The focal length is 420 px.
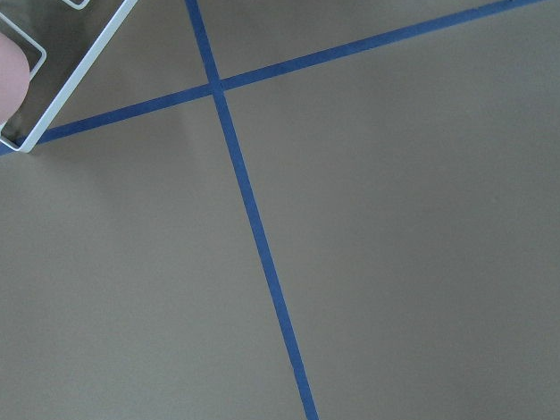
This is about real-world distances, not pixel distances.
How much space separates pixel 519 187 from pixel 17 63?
404 millimetres

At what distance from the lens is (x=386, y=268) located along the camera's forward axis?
1.189 feet

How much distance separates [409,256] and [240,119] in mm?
189

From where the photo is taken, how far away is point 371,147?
0.359 meters

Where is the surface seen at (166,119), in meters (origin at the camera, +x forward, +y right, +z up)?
(0.355, -0.097, 0.077)

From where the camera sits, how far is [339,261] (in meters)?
0.362

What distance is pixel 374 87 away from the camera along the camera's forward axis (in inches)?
14.06

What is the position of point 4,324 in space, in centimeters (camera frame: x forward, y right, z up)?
(35.8, -23.9, -10.0)

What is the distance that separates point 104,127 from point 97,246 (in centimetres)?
10.2

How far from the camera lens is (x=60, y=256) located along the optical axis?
357mm

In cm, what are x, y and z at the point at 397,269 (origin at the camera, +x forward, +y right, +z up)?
(36.3, 10.3, -5.2)

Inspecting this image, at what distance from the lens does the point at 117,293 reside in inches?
14.13

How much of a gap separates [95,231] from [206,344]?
0.451 feet

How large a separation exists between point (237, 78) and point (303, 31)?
0.069 metres

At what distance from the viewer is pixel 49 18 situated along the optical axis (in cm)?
34.9

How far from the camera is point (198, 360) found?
0.362m

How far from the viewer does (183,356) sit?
362mm

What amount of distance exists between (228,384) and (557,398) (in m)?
0.295
